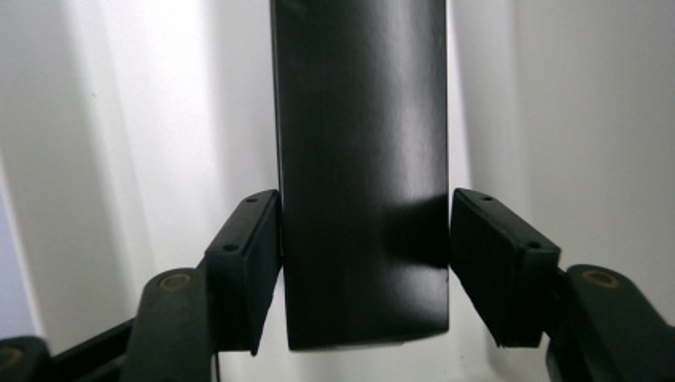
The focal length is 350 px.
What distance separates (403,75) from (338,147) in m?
0.03

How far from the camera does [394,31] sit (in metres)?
0.09

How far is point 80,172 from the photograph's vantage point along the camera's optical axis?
132 millimetres

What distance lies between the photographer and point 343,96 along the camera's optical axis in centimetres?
9.0

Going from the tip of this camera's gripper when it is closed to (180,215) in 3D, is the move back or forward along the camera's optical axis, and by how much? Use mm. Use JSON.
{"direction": "forward", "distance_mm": 31}

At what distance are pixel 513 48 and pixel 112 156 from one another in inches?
6.95

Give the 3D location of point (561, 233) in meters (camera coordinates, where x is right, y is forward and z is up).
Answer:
(0.102, 0.156, -0.019)

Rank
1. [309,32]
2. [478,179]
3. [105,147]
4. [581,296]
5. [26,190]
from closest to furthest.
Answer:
[581,296] → [309,32] → [26,190] → [105,147] → [478,179]

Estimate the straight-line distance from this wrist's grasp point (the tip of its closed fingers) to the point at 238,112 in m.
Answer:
0.07

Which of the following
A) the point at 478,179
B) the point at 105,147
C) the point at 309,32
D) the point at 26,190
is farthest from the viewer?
the point at 478,179

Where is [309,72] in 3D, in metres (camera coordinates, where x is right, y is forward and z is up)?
(-0.007, 0.089, 0.031)

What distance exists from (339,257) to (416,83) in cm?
5.0

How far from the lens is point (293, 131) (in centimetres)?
9.0

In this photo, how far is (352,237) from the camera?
0.09 metres

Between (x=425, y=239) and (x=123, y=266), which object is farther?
(x=123, y=266)

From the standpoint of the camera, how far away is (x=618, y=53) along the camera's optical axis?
14.2cm

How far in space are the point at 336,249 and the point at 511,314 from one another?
4.2 cm

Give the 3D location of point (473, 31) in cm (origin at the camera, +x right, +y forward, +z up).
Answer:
(6.1, 15.4, 7.2)

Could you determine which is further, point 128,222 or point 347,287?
point 128,222

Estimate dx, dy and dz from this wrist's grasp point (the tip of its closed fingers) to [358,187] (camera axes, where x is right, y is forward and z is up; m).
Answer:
(-0.003, -0.022, 0.008)

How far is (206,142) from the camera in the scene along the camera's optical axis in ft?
0.47

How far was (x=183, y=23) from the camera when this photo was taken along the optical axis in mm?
136

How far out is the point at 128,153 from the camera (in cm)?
13.8

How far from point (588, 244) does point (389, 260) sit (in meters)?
0.12

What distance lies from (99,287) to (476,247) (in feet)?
0.45

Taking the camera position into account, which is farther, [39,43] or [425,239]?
[39,43]

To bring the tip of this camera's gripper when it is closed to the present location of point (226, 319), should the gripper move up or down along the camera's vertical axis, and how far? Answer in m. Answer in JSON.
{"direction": "down", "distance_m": 0.020}
